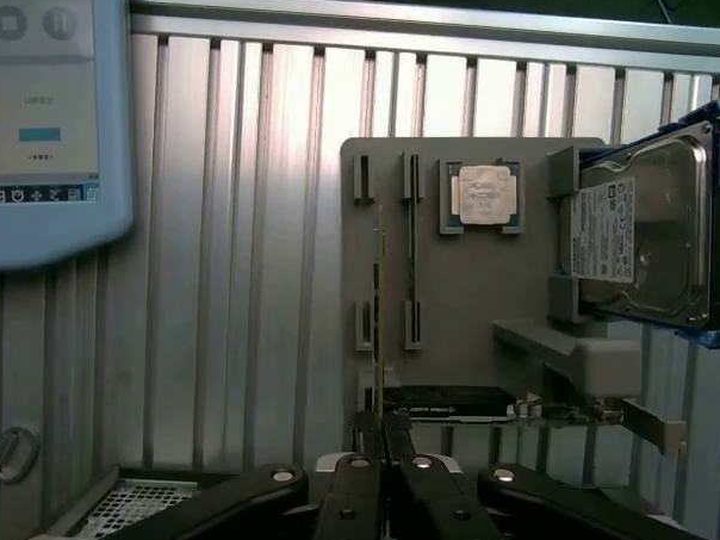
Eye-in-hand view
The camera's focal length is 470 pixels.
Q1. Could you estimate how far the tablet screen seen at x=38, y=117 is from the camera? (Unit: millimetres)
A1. 325 millimetres

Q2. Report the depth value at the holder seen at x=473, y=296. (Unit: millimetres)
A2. 365 millimetres

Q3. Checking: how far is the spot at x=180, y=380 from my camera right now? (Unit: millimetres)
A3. 363 millimetres

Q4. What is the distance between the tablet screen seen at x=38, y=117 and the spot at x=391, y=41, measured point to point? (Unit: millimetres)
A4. 264 millimetres

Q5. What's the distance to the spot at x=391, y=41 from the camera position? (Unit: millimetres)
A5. 367 millimetres

